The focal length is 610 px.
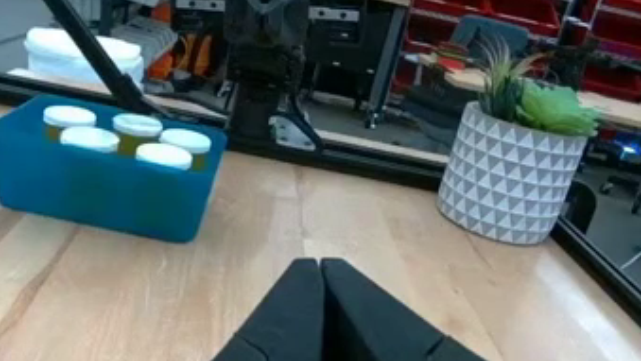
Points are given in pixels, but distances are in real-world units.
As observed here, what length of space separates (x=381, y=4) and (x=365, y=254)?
3743 mm

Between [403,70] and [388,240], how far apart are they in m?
3.65

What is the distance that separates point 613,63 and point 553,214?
3.44 m

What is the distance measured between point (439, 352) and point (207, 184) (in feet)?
1.35

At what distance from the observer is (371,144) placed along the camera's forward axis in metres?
0.86

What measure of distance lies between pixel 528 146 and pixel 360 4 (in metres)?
0.22

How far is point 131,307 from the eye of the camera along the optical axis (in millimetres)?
397

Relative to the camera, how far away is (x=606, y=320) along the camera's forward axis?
55.9cm

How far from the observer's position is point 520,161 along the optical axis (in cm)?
64.5

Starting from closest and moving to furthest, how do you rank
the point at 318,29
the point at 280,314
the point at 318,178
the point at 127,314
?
the point at 280,314 < the point at 127,314 < the point at 318,29 < the point at 318,178

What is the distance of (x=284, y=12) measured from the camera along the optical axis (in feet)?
1.79

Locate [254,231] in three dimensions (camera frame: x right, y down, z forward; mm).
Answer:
(-61, 46, 550)

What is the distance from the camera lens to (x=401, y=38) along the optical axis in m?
4.08

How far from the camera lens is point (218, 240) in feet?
1.69

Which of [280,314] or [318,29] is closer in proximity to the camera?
[280,314]

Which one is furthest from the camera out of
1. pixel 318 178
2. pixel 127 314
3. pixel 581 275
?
pixel 318 178

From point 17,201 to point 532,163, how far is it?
48.8 cm

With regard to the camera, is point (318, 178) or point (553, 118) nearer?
point (553, 118)

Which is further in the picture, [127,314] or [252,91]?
[252,91]

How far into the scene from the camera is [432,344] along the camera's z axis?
7.4 centimetres

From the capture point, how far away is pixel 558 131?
2.129 ft

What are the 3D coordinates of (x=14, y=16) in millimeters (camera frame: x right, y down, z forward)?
(-1696, -912, 3221)

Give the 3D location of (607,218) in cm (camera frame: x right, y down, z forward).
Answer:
(159.7, 21.1, 362.1)
